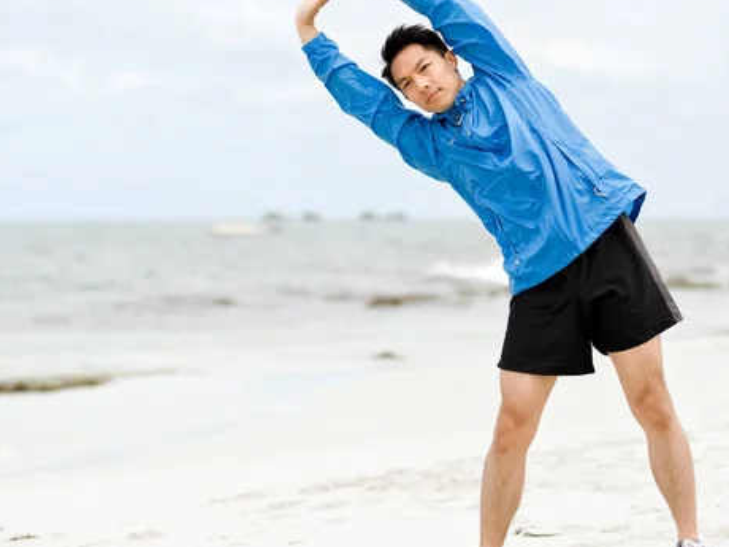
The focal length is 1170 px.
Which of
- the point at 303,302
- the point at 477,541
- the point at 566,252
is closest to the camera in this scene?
the point at 566,252

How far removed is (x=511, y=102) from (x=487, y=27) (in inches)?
9.9

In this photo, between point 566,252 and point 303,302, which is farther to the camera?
point 303,302

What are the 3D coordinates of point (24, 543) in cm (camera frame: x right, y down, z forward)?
(-157, 124, 541)

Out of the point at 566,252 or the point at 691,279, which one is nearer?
the point at 566,252

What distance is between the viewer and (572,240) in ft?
11.4

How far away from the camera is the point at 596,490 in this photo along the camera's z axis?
17.2ft

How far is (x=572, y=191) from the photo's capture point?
3468 millimetres

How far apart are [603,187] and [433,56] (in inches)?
26.4

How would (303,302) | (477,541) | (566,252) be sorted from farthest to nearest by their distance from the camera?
1. (303,302)
2. (477,541)
3. (566,252)

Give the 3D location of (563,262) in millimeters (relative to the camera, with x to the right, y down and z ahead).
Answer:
(595, -33, 3485)

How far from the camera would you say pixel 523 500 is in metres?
5.15

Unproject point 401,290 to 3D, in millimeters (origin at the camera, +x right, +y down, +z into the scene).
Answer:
(970, 453, 30357)

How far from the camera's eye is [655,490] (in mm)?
5142

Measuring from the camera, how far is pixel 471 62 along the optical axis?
3.68 meters

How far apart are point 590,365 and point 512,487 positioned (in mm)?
476

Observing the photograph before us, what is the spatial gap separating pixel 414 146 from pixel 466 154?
0.23 meters

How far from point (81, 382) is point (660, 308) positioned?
30.1 ft

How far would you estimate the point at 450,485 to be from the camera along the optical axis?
5749 millimetres

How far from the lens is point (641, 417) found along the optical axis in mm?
3595

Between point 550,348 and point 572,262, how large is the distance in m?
0.27

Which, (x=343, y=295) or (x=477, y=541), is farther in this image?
(x=343, y=295)

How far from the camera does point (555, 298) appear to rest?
3.54 meters
